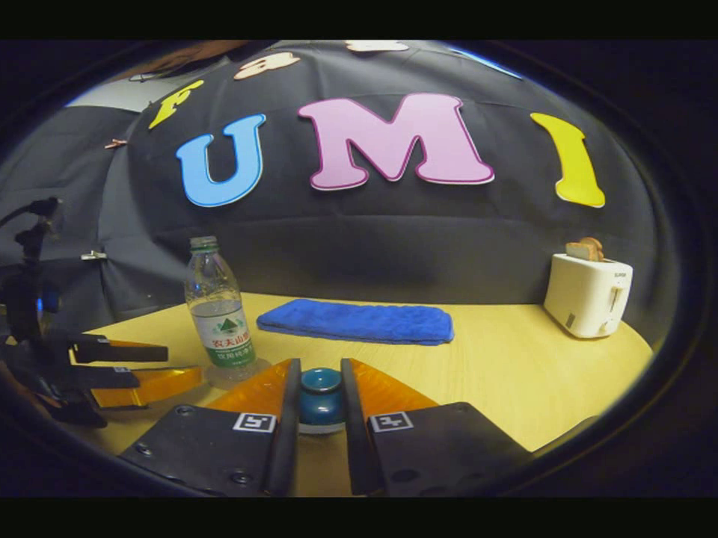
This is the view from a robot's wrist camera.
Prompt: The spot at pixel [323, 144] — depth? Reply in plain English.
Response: From the lens, the spot at pixel [323, 144] is about 40.7 centimeters away.

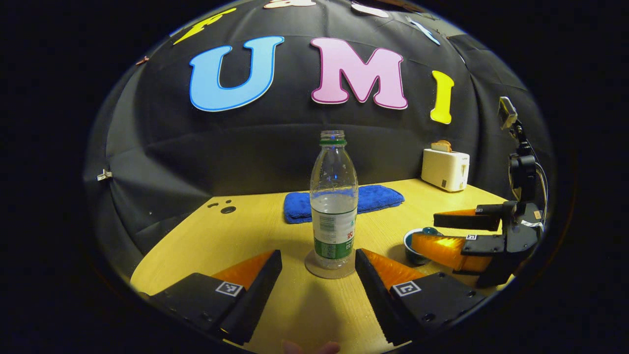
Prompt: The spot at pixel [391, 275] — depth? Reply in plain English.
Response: From the lens, the spot at pixel [391, 275] is about 8.8 centimeters away.

